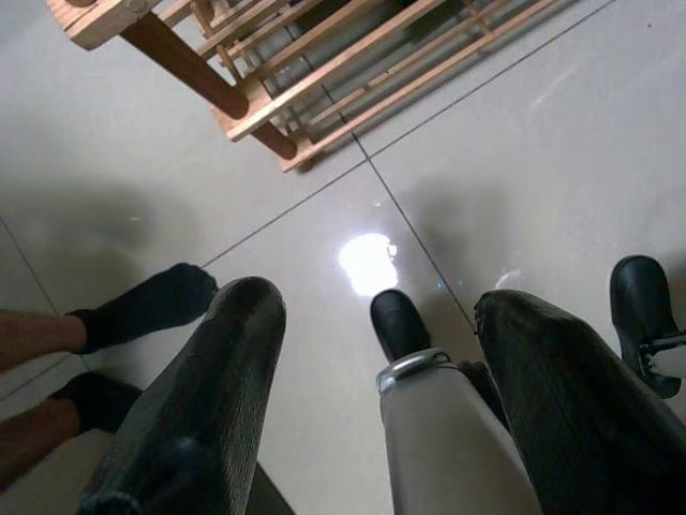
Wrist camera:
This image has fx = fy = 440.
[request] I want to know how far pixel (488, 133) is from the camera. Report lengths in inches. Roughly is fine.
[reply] The camera is 25 inches from pixel (488, 133).
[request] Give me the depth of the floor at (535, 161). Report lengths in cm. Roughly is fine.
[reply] Estimated at 63 centimeters.
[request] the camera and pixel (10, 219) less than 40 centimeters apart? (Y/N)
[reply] N
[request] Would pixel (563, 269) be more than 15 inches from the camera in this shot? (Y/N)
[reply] Y
